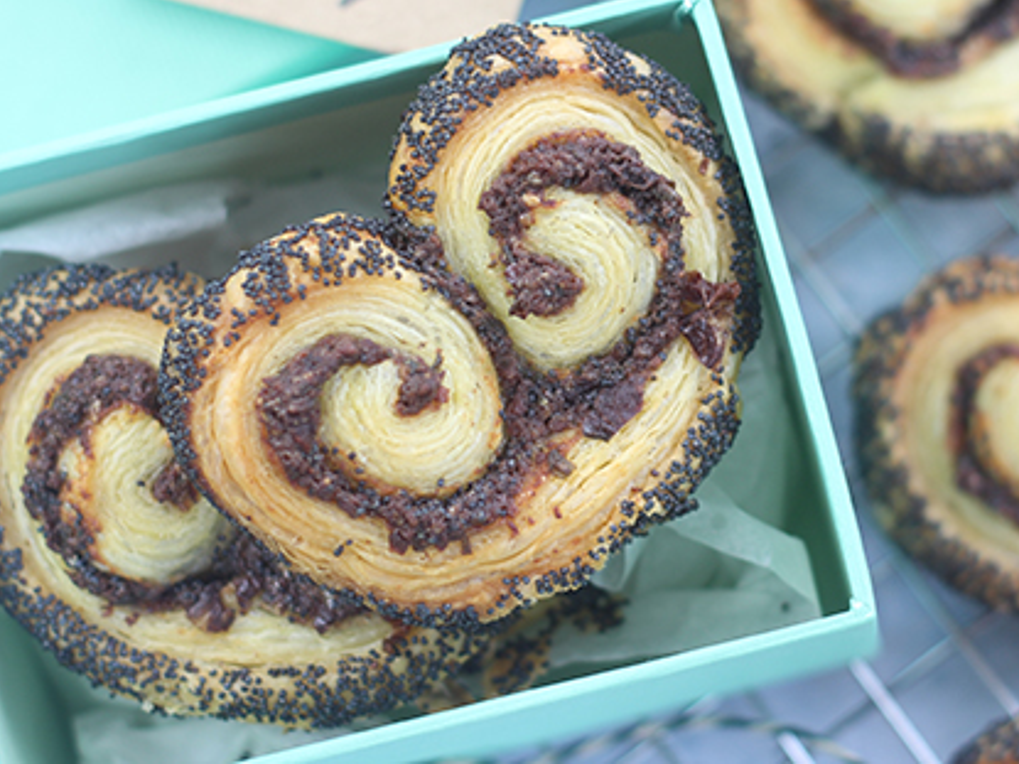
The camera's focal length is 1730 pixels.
How long is the palmier pastry at pixel (484, 342) from one end to the other (centimeters)?
=> 6.8
How far is the palmier pastry at pixel (484, 342) from me, looking through this camera (centimeters)?
=> 19.6
